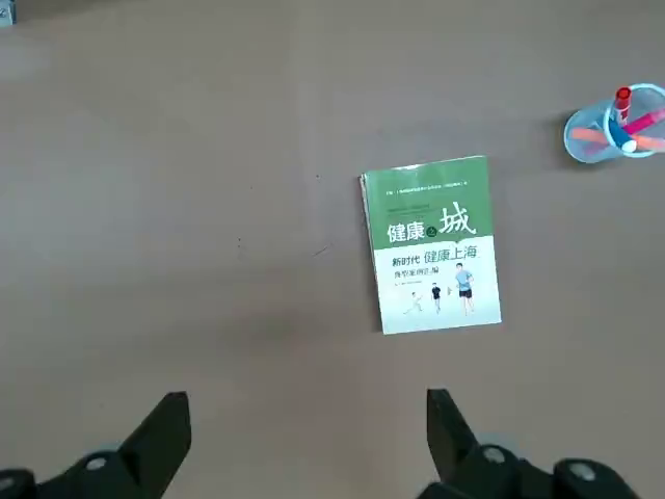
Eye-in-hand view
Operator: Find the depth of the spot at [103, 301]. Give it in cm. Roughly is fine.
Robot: 64 cm
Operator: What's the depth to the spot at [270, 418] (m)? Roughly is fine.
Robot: 0.66 m
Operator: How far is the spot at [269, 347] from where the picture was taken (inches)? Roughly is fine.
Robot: 25 in
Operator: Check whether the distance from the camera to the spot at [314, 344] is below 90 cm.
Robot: yep
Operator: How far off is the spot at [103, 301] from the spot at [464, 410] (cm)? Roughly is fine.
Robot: 61 cm
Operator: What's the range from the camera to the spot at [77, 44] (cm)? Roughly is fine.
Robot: 60 cm
